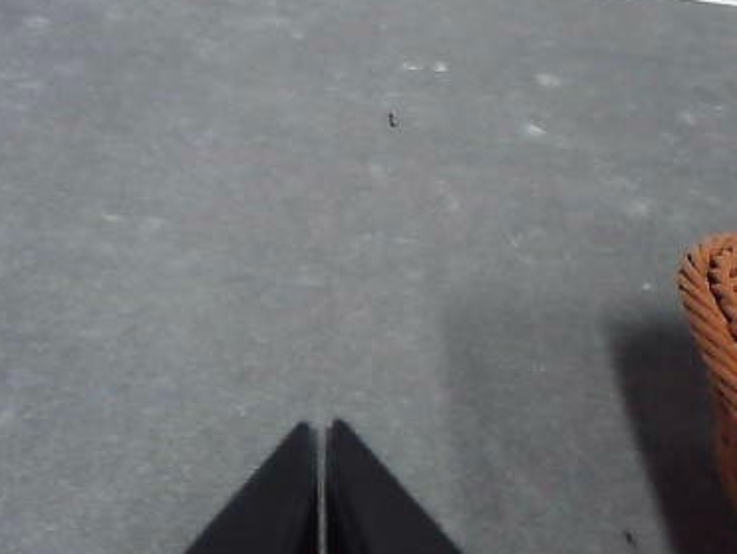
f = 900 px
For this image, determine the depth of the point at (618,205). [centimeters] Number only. 44.0
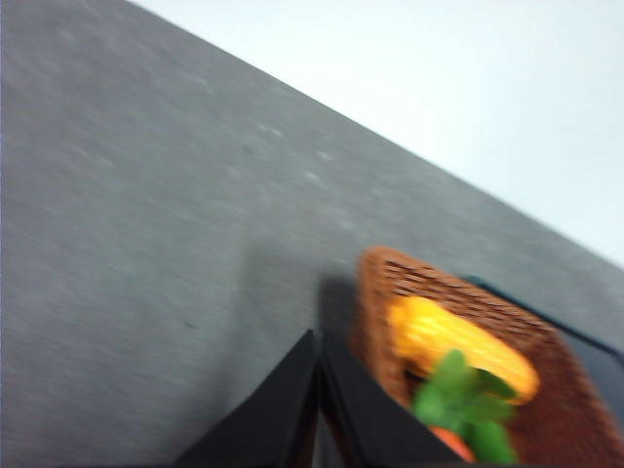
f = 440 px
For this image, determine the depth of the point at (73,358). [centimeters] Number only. 21.4
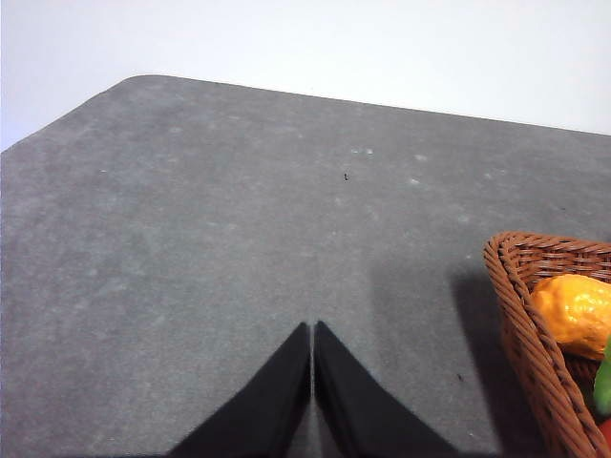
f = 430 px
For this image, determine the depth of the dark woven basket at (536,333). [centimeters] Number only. 21.3
